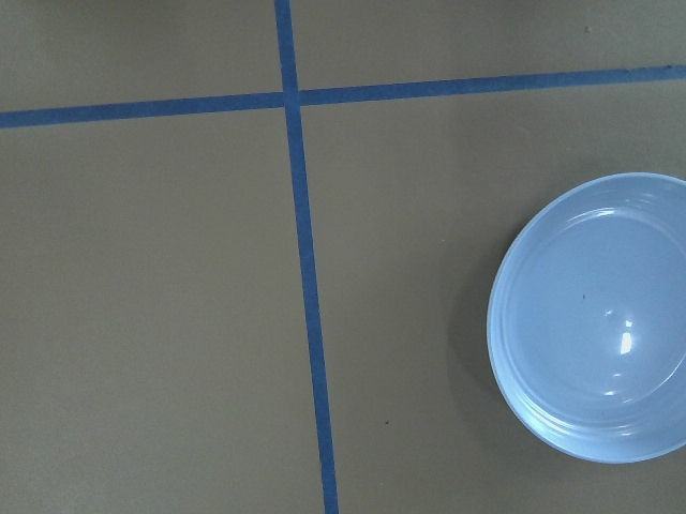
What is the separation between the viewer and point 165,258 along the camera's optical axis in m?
0.340

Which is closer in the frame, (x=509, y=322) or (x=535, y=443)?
(x=509, y=322)

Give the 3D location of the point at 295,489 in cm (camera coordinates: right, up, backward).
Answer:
(-3.5, -16.9, -36.5)

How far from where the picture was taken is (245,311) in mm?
349

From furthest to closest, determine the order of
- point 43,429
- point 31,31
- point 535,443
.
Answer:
point 535,443
point 43,429
point 31,31

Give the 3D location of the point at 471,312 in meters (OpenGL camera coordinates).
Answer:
(0.094, -0.039, -0.367)

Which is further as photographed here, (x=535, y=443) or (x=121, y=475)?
(x=535, y=443)

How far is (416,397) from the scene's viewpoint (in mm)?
368

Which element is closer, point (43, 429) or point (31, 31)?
point (31, 31)

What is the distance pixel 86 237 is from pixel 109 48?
124 mm

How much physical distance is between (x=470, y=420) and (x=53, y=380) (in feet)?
0.983

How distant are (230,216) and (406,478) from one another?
0.232m

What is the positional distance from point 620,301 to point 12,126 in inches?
17.16

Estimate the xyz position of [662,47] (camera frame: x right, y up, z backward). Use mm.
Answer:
(229, 152, -355)

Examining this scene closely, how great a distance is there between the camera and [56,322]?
0.339 metres

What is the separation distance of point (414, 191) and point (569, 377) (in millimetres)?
178

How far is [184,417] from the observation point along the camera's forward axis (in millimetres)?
353

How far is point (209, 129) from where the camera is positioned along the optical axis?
334 mm

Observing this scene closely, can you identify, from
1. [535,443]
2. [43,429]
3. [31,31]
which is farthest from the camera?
[535,443]

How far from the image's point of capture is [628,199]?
0.346m

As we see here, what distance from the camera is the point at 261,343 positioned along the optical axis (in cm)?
35.2

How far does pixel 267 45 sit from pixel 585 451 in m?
0.356

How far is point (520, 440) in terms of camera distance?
382 millimetres
